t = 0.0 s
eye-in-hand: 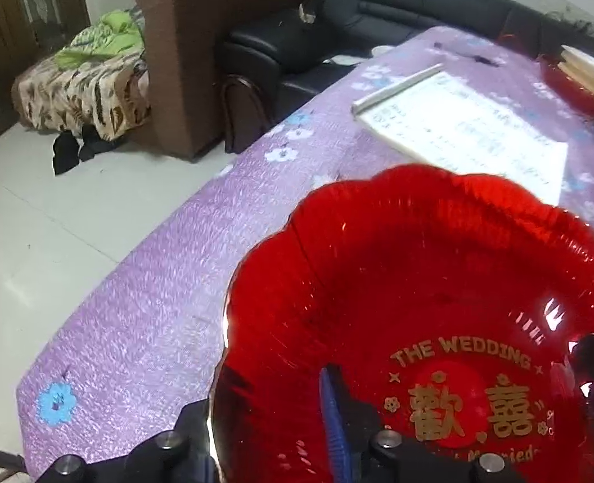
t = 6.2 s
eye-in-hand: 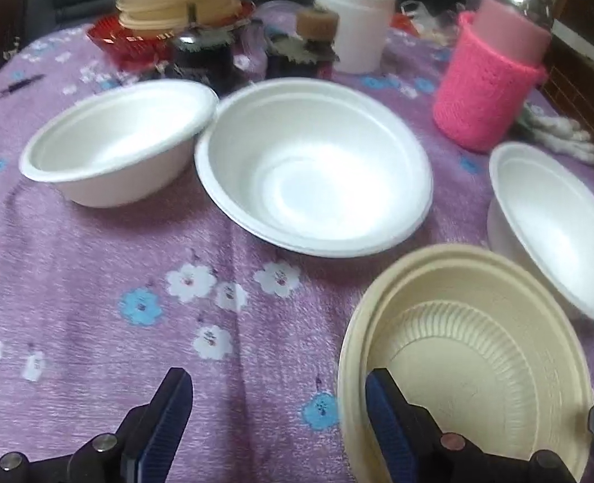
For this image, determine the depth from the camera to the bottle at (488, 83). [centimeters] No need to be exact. 24 cm
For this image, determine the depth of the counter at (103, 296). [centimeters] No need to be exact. 16 cm
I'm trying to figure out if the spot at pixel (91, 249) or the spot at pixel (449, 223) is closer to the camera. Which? the spot at pixel (91, 249)
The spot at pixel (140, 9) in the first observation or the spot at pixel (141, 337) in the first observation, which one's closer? the spot at pixel (141, 337) in the first observation
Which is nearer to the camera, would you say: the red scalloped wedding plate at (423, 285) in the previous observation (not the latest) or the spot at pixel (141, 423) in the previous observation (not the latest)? the spot at pixel (141, 423) in the previous observation (not the latest)
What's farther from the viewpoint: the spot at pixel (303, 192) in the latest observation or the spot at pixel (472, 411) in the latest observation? the spot at pixel (303, 192) in the latest observation
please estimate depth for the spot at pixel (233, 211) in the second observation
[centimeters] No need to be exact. 15 cm
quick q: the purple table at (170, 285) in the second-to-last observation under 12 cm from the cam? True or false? false
